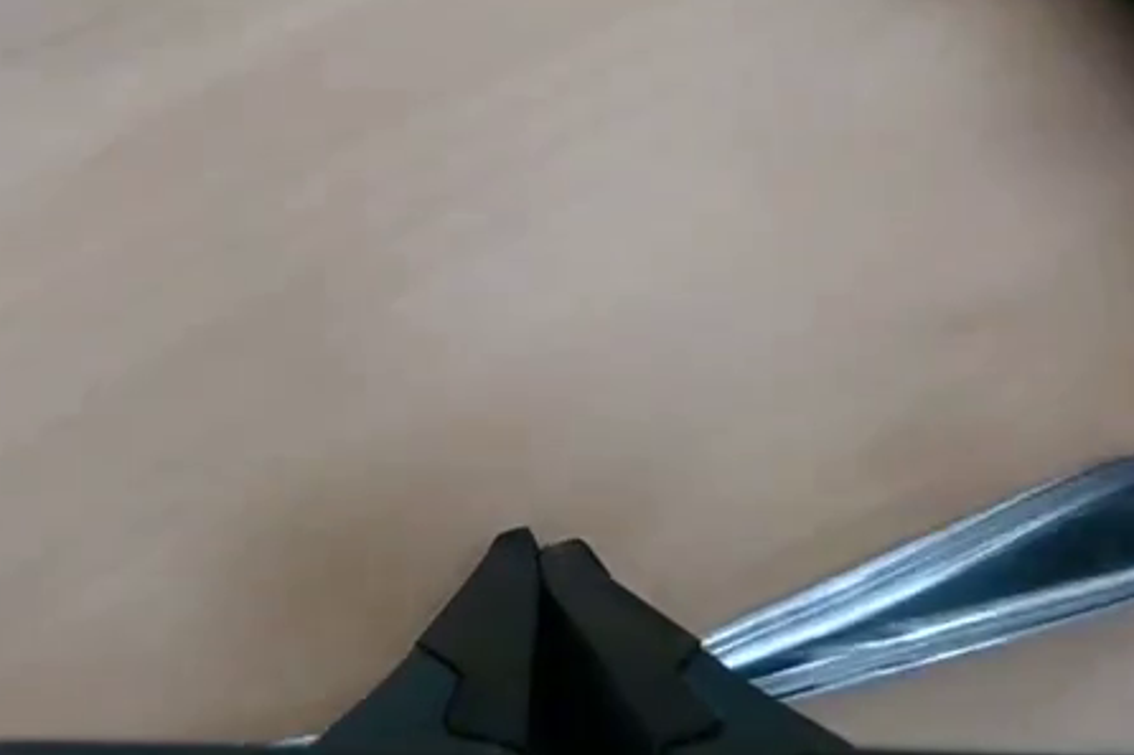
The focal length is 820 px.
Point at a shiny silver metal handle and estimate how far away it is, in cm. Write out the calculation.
Location: (957, 578)
Opposite edges: (943, 529), (984, 646)
Size in pixels = √((984 − 943)² + (646 − 529)²) = 124 px
True size ≈ 1.7 cm
Distance from the camera = focal length × true size ÷ size in pixels = 820 × 1.7 ÷ 124 = 11.2 cm
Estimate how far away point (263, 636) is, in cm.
11.3
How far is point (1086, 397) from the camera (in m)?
0.12
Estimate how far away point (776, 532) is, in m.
0.11
